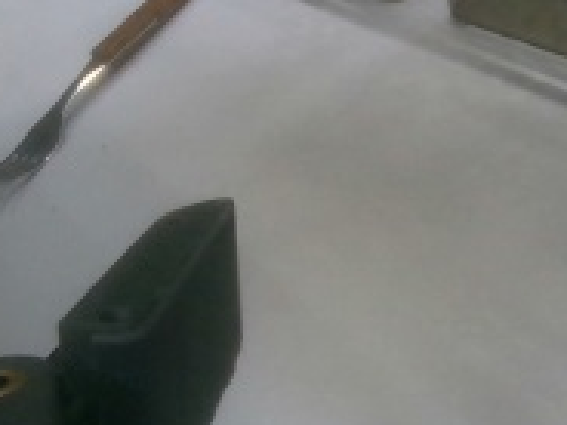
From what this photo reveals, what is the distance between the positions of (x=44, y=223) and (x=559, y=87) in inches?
8.59

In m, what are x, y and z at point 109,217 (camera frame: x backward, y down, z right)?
(-0.284, 0.002, -0.069)

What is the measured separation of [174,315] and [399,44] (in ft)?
0.846

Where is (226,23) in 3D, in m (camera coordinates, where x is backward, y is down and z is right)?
(-0.370, -0.103, -0.030)

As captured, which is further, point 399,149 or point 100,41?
point 100,41

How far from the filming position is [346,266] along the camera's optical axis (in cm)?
22.9

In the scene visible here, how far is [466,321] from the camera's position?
199 mm

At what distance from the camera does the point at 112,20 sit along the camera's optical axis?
408 millimetres

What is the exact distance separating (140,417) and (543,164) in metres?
0.197

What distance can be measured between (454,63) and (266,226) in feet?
0.372

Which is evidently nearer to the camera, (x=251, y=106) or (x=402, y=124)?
(x=402, y=124)

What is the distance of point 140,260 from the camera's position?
0.084 metres

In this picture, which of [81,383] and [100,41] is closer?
[81,383]

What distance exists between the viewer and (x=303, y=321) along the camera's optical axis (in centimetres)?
21.8

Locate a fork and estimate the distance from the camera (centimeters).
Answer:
[81,87], 36.2 centimeters

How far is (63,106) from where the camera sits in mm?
353

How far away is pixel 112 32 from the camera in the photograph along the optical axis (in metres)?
0.374

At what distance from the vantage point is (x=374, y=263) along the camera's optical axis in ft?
0.740
